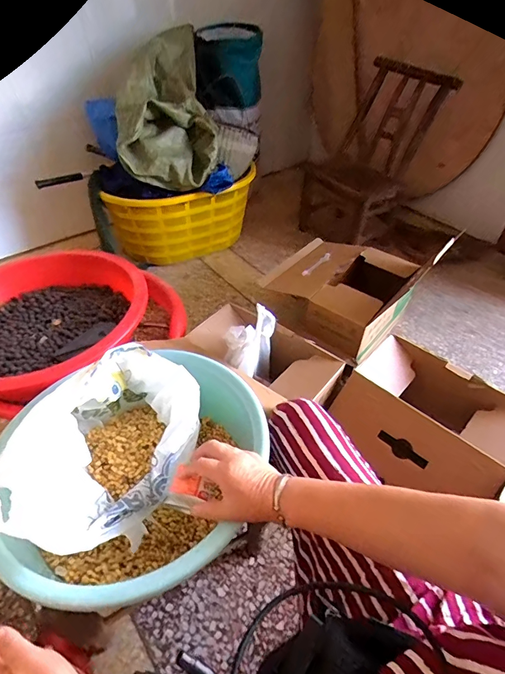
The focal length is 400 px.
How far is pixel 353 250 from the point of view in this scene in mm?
1401

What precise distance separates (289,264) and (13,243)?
119.8cm

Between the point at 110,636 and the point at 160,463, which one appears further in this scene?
the point at 110,636

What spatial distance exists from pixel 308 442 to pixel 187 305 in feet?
3.495

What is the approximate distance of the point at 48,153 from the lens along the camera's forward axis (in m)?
1.622

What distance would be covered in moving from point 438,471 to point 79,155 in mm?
1725

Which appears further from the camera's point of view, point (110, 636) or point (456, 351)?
point (456, 351)

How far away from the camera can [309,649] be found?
12.75 inches

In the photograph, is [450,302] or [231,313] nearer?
[231,313]

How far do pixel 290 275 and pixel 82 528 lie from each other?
1.028 metres

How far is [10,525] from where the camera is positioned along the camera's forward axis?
0.398 meters

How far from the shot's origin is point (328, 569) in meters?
0.519

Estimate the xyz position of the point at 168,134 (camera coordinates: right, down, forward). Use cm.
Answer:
(-30.6, -73.4, 144.8)

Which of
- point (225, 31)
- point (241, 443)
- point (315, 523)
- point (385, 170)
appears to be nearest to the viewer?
point (315, 523)

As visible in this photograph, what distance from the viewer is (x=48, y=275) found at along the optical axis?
1.158m

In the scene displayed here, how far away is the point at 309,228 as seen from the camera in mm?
2269

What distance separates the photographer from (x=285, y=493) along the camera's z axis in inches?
17.44

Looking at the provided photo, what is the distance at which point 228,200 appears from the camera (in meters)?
1.618

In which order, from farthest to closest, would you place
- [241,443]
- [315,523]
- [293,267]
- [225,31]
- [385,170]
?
1. [385,170]
2. [225,31]
3. [293,267]
4. [241,443]
5. [315,523]

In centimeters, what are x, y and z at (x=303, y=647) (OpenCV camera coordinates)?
(4.2, 25.3, 32.5)

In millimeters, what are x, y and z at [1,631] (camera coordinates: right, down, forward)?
(-245, 287, 390)

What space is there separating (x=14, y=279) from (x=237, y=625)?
1.031m

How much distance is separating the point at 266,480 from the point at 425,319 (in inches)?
49.09
